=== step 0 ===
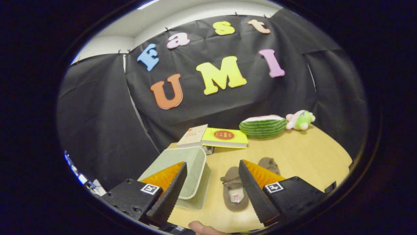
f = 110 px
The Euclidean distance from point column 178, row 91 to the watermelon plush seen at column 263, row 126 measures 29.4 in.
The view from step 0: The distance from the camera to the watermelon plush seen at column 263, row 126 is 21.9 in.
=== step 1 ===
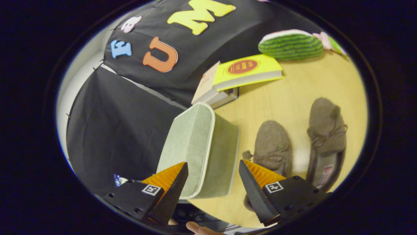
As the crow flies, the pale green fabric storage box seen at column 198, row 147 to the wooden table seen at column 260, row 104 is 9.8 in.
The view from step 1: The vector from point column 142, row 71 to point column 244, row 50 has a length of 33.9 in.
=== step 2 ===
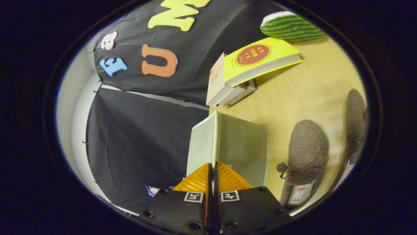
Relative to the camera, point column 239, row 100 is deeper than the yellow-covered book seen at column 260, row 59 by 8.3 in.
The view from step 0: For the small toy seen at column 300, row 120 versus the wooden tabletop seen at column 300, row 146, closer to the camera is the wooden tabletop.
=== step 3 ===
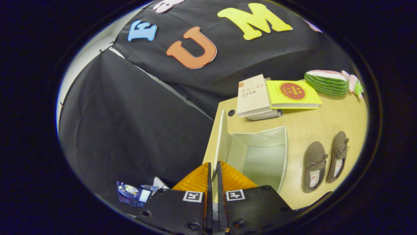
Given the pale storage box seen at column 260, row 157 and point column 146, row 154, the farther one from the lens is point column 146, row 154.
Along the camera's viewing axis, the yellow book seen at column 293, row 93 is 14.4 in out.
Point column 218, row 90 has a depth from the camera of 31.0 in.
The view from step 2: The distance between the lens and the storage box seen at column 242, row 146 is 8.4 in.
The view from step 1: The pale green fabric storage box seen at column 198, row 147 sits 8.7 in from the camera.
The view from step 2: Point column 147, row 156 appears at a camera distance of 34.5 in.
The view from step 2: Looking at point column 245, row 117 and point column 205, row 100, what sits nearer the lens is point column 245, row 117.
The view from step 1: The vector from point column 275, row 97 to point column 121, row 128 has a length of 46.9 in.
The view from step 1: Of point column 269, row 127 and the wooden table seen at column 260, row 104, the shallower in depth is point column 269, row 127.
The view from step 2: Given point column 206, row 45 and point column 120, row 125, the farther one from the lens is point column 120, row 125.
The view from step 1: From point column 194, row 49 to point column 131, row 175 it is 55.7 in.
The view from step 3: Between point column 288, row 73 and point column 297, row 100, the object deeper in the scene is point column 288, row 73.
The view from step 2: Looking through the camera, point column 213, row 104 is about 18.3 in away.
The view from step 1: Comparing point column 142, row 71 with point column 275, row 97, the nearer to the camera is point column 275, row 97.
